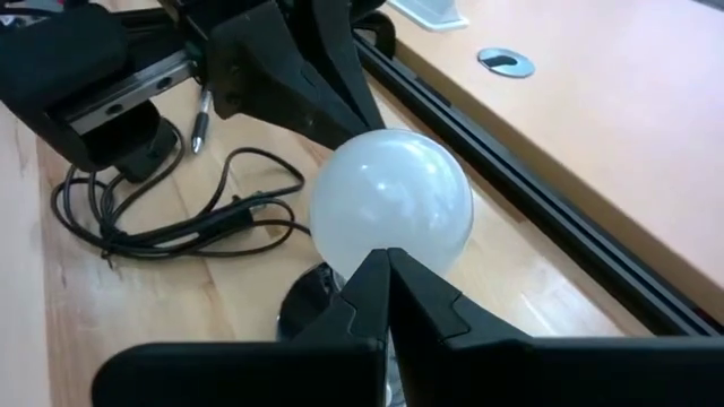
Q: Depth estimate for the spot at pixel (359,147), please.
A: 13.6 cm.
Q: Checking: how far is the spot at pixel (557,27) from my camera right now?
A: 58.1 cm.
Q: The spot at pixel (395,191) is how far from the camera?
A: 12.5 cm.
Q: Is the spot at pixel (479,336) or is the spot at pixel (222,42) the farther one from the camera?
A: The spot at pixel (222,42).
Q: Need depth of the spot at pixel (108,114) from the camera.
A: 12.9 cm.
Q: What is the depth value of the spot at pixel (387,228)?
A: 12.3 cm.
